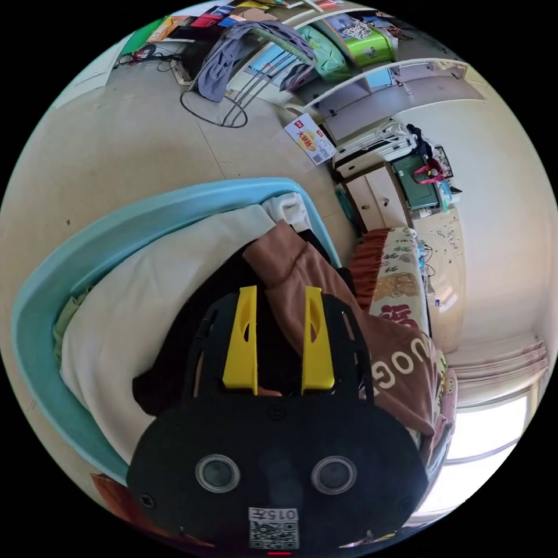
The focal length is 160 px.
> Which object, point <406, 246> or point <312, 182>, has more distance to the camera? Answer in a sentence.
It would be point <312, 182>.
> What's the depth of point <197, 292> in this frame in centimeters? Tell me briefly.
Depth: 22.1 cm.
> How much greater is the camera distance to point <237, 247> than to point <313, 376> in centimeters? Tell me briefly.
21.8 cm farther.
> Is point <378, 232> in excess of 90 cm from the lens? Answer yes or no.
yes
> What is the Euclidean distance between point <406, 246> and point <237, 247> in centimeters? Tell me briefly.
Approximately 92.6 cm.
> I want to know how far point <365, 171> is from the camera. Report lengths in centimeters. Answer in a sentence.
I'd say 103.5 cm.
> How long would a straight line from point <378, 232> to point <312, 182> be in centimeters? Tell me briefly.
Close to 62.7 cm.
